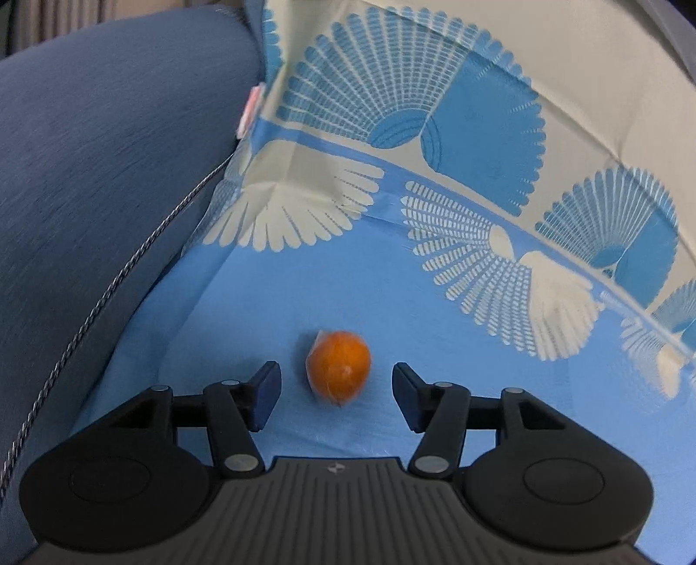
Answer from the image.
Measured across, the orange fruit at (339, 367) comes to 3.6 centimeters.
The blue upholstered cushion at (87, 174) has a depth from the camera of 11.2 centimeters.
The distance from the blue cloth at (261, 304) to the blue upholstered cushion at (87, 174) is 14.3 centimeters.
